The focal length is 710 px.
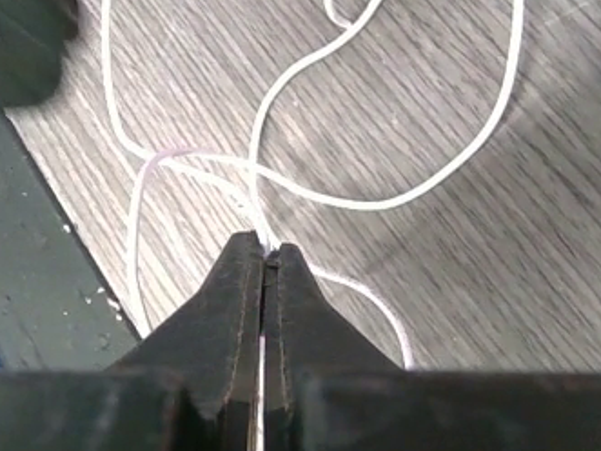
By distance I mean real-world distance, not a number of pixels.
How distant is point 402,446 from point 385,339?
0.139 m

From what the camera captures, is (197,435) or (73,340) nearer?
(197,435)

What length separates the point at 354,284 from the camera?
0.173m

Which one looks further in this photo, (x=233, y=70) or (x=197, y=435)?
(x=233, y=70)

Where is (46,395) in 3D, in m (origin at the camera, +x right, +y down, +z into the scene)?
(-0.012, 0.008, 0.034)

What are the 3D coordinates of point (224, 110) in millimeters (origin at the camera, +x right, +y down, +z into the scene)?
(-20, -30, 184)

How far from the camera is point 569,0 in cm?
14.2

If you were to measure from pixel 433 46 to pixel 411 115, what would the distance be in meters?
0.016

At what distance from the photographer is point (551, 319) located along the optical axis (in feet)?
0.500

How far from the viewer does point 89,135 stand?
0.208 meters

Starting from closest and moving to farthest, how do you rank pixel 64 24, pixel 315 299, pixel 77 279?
1. pixel 64 24
2. pixel 315 299
3. pixel 77 279

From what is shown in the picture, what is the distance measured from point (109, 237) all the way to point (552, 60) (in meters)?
0.131

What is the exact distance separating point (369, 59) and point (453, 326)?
64mm

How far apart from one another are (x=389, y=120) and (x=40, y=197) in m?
0.118

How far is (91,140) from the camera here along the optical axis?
8.20 inches

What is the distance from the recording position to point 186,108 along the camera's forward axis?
19.0cm

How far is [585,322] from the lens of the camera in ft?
0.489

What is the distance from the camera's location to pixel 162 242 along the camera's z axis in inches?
7.87

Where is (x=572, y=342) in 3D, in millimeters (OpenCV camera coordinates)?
(56, 24, 151)

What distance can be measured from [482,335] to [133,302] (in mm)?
100

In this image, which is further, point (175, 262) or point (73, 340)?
point (73, 340)

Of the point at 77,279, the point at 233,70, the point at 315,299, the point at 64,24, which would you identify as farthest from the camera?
the point at 77,279

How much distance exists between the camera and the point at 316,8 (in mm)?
168
